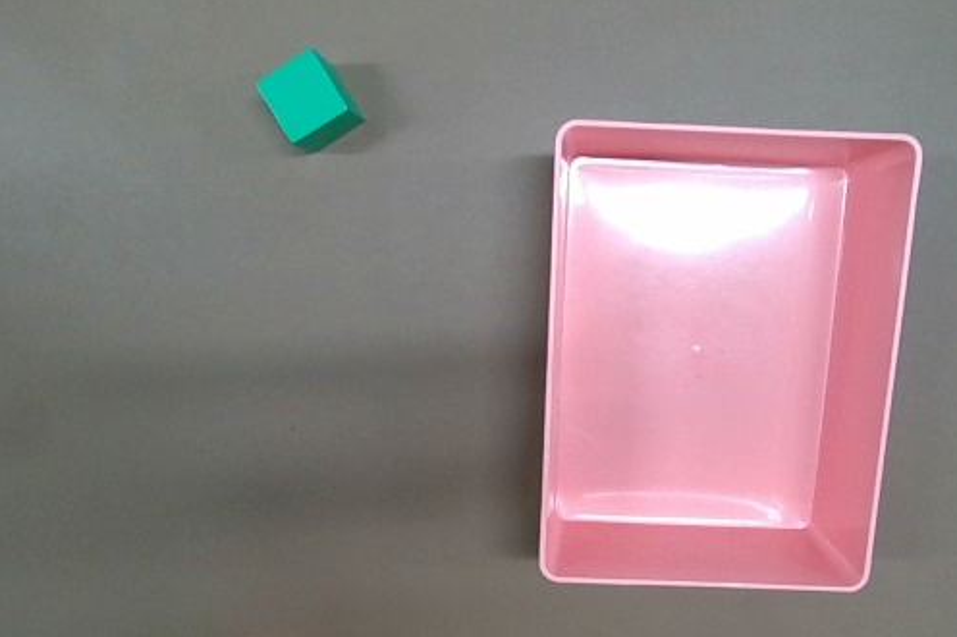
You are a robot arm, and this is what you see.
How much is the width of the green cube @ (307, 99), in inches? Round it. 2 inches
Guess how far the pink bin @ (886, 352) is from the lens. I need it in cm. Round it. 52 centimeters
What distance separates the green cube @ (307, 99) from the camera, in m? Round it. 0.52 meters
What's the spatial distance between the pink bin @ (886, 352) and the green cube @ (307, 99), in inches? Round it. 18 inches
